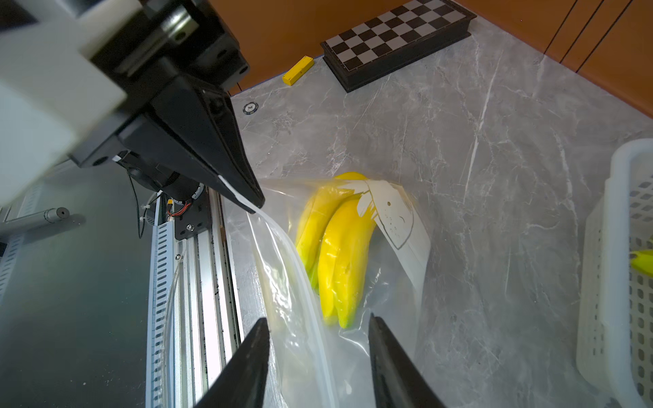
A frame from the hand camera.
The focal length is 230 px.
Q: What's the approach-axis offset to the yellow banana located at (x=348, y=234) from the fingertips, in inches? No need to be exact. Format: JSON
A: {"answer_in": 6}
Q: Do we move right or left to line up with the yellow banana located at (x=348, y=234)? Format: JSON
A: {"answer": "right"}
